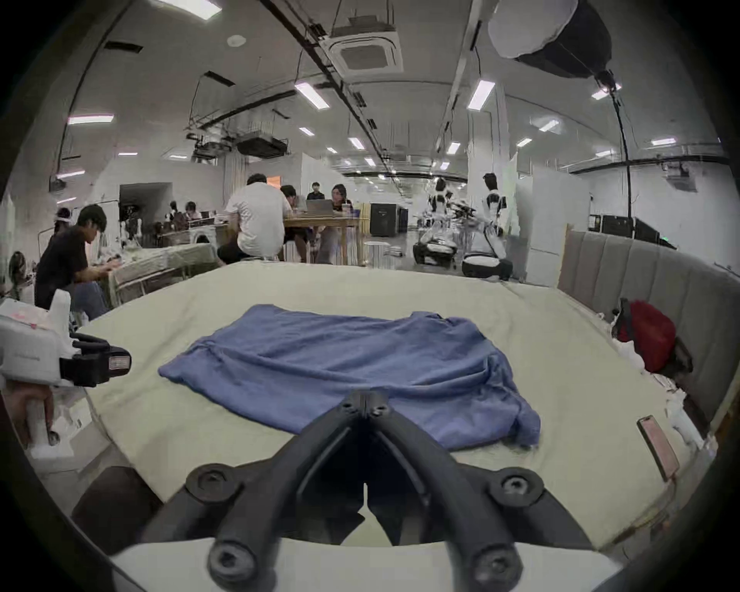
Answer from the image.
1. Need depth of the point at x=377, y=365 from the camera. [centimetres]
37.3 cm
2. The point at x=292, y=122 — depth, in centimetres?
605.6 cm
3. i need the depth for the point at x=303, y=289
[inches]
30.7 in
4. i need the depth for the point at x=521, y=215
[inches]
108.4 in
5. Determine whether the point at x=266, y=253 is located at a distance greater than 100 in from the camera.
no
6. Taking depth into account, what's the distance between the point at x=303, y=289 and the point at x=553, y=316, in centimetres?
91.4 cm
